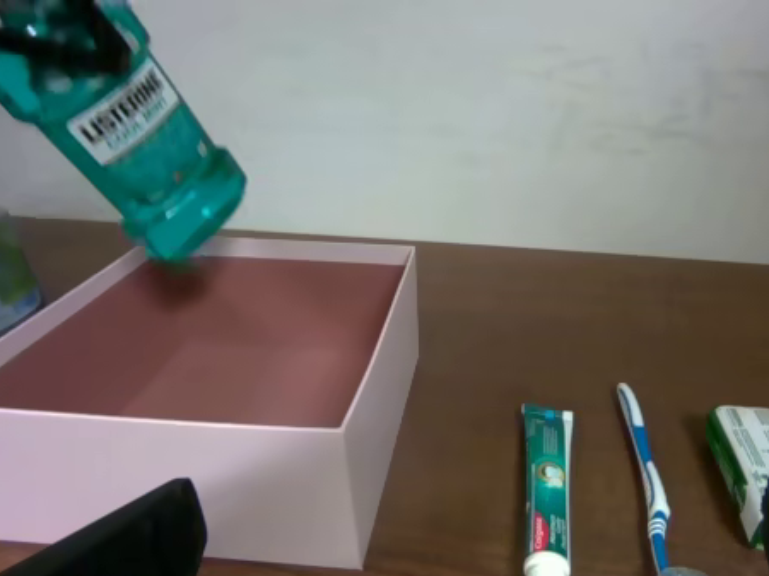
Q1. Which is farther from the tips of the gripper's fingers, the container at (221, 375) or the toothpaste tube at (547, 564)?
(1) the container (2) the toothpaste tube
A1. (1) the container

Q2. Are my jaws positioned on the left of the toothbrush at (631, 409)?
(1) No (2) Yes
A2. (2) Yes

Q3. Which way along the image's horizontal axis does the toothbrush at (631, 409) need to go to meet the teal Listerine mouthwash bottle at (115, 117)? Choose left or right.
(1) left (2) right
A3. (1) left

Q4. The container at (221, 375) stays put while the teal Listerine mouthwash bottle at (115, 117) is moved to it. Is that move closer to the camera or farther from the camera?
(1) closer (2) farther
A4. (2) farther

